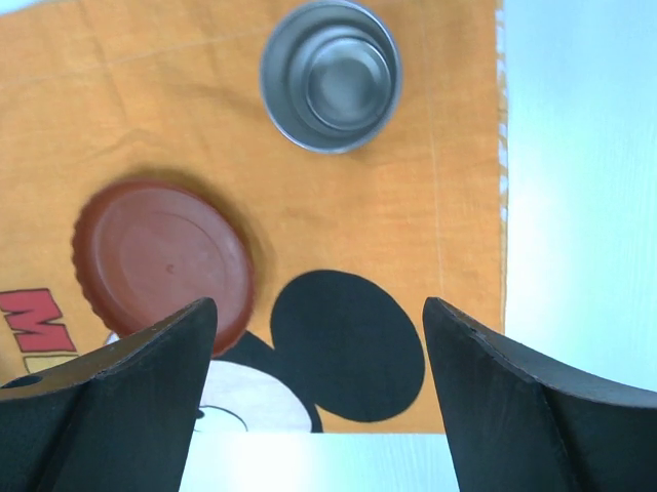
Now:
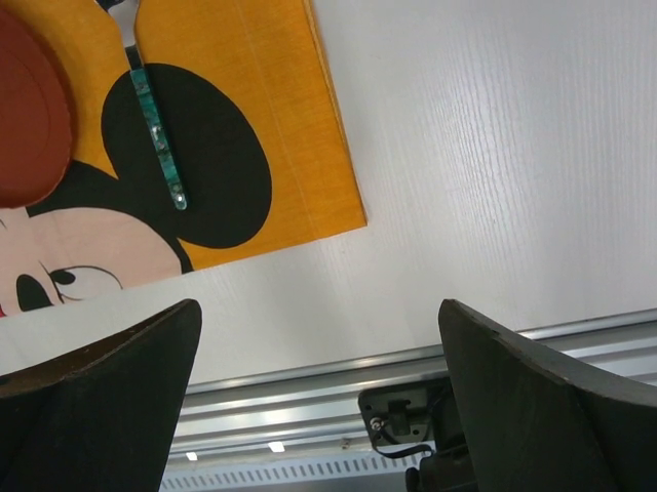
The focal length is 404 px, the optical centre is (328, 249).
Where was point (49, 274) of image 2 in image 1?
hidden
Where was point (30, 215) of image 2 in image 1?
hidden
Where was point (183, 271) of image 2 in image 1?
[312, 431]
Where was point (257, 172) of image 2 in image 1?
[410, 371]
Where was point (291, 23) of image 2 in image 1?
[481, 267]
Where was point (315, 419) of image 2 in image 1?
out of view
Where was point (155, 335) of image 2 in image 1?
on the gripper
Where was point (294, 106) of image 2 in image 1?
hidden
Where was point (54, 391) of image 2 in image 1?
on the gripper
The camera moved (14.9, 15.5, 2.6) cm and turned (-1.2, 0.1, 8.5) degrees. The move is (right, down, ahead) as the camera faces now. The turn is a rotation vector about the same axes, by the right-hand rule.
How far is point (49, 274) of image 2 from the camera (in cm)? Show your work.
Same point in image 1: hidden, so can't triangulate
Estimated depth ≈ 40.4 cm
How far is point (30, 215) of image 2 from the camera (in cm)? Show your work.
Same point in image 1: hidden, so can't triangulate
Estimated depth ≈ 38.0 cm
